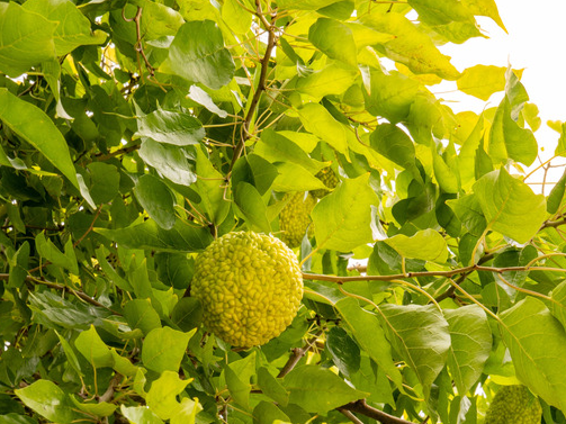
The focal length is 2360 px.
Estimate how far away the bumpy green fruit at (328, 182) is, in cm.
246.1
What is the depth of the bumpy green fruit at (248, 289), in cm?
217.6
